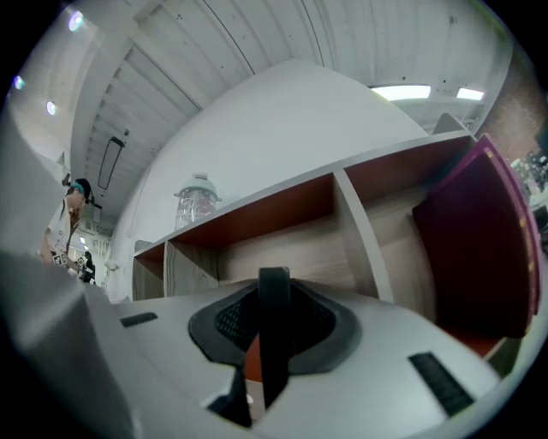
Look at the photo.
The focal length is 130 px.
camera-to-point (211, 212) distance (mm) = 273
lens-to-point (176, 282) distance (mm) = 194
point (263, 141) camera depth (mm) = 393
camera-to-point (175, 172) distance (mm) = 646
range to point (368, 276) (mm) = 96
closest between point (161, 229) and point (301, 180) = point (301, 180)
